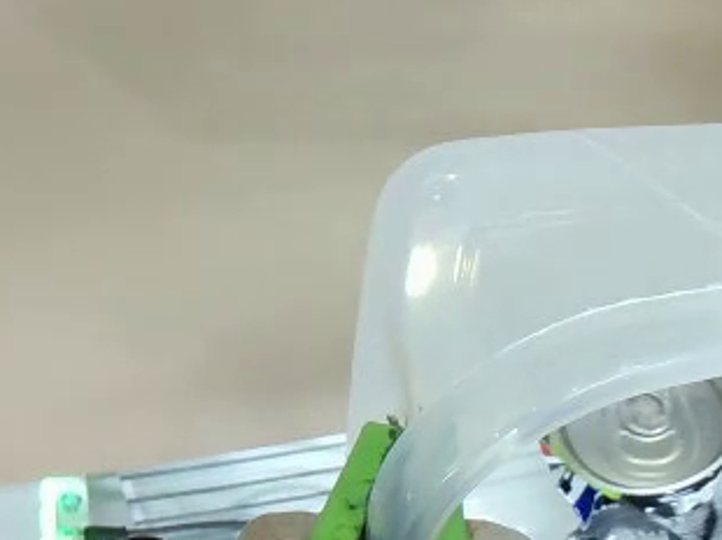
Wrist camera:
Comparing pixel (x=124, y=271) and pixel (x=289, y=452), the more distant object is pixel (x=289, y=452).
In this photo, of pixel (x=196, y=29) and pixel (x=292, y=236), the one closer to the camera is pixel (x=196, y=29).
In this image, the depth of pixel (x=695, y=24) is roughly 34.2 cm.
Along the camera's viewing axis, pixel (x=536, y=47) is 33.5 cm out.
The estimated depth of pixel (x=245, y=264) from the camera is 36.9 cm.
